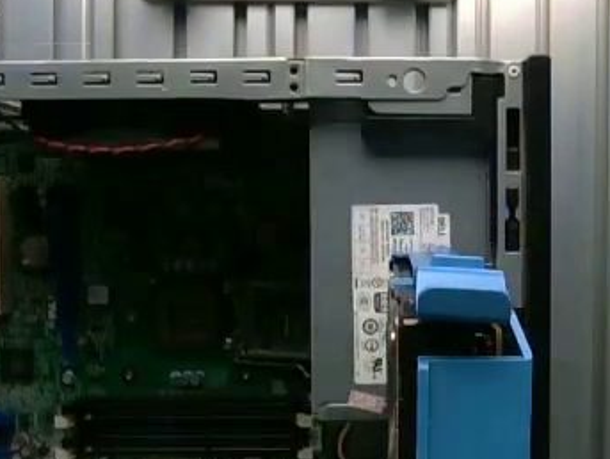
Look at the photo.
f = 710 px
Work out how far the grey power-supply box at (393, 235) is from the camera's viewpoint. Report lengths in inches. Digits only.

11.9

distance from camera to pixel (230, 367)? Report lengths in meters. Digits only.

0.455

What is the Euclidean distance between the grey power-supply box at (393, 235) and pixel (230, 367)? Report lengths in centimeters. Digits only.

19.4

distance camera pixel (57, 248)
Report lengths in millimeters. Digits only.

466

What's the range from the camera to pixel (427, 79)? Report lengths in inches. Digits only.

11.2

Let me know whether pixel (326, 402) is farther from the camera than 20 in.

No.

